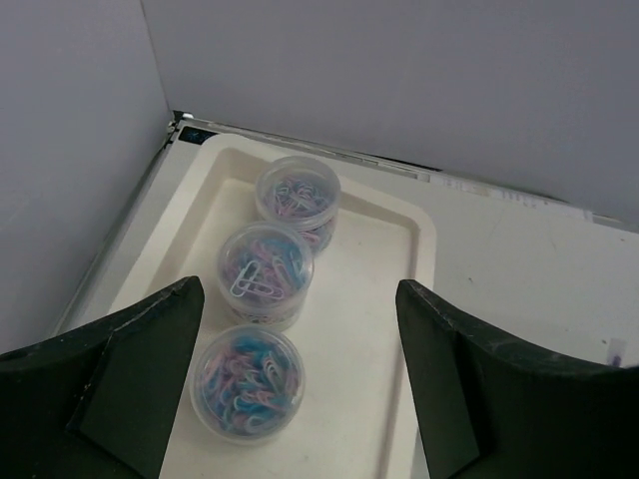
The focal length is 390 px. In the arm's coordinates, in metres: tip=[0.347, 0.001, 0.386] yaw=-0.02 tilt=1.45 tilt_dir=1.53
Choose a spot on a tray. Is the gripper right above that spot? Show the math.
Tray: pixel (353, 428)
Where the gripper would land: (281, 348)
Gap right in the image ≈ 0.051 m
Gap up in the image ≈ -0.033 m
Image right, in the arm's axes = (cos(yaw), sin(yaw)) = (cos(-0.02), sin(-0.02)) = (1.000, -0.020)
Image up, in the arm's axes = (-sin(yaw), cos(yaw)) = (0.020, 1.000)
Move = gap right × image right + gap up × image up = 0.051 × (1.000, -0.020) + (-0.033) × (0.020, 1.000) = (0.050, -0.034) m
Target = tip + move = (0.347, 0.001) + (0.050, -0.034) = (0.397, -0.033) m
Distance to move = √(0.050² + (-0.034)²) = 0.060 m
Lined up (within 0.02 m)? 0.060 ≥ 0.02, so no
